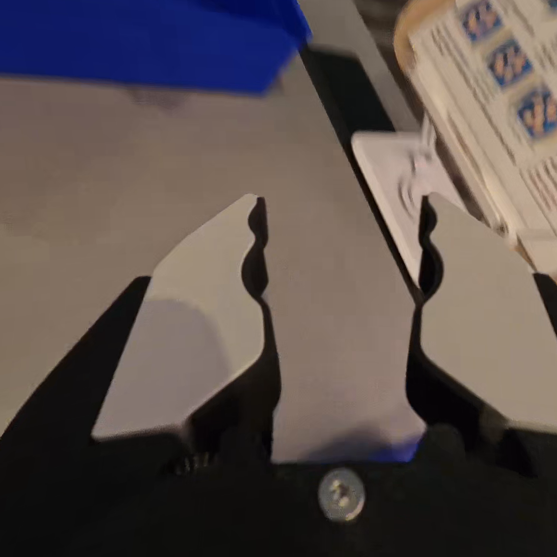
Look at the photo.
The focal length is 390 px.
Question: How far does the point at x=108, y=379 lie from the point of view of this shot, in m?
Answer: 0.079 metres

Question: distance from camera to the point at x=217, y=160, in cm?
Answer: 40.1 centimetres

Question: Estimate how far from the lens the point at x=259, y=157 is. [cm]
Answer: 42.3 centimetres

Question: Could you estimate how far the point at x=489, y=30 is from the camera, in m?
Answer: 0.320 metres

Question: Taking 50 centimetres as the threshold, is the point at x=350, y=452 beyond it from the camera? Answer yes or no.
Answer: No

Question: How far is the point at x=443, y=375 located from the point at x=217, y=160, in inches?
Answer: 14.6 inches

